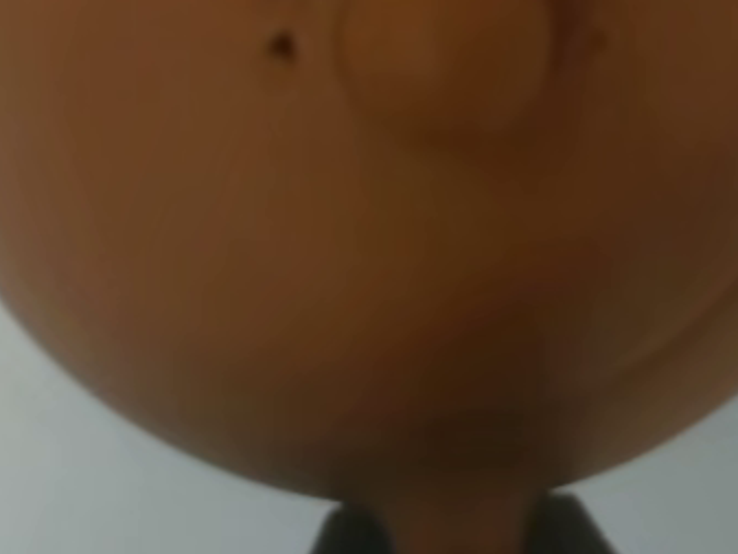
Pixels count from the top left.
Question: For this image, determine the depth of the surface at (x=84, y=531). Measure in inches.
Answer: about 8.9 in

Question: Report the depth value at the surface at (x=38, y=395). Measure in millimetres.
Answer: about 221 mm

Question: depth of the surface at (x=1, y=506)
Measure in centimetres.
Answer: about 22.4 cm

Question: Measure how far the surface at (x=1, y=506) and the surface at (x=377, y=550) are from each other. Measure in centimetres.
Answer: about 13.5 cm

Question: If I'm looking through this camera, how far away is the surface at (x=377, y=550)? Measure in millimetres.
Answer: about 105 mm

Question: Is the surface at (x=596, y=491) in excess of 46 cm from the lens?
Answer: nope

